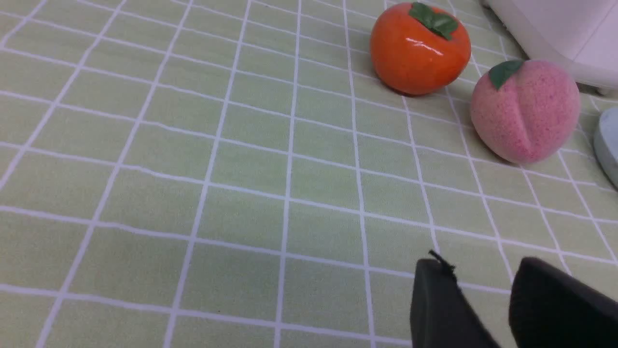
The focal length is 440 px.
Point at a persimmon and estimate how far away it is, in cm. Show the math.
Location: (418, 48)
Endpoints: (370, 48), (470, 48)
Size in pixels = 470 - 370 = 100 px
Actual size ≈ 8.0 cm
Depth = focal length × actual size / size in pixels = 440 × 8.0 / 100 = 35.2 cm
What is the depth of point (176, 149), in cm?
24.9
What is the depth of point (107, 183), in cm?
22.0
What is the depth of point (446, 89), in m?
0.394
